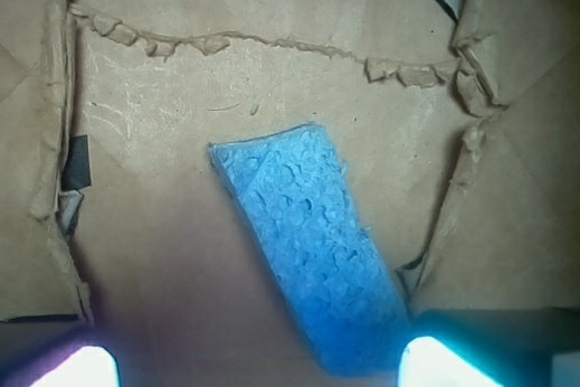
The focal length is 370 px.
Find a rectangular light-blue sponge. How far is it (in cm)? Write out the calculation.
Location: (284, 178)
Opposite edges: (264, 138), (384, 369)
Span in the image = √((384 - 264)² + (369 - 138)²) = 260 px
Physical span ≈ 6.4 cm
Depth = focal length × physical span / span in the image = 370 × 6.4 / 260 = 9.1 cm
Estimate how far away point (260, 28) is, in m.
0.095
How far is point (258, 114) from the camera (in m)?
0.097
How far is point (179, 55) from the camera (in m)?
0.095
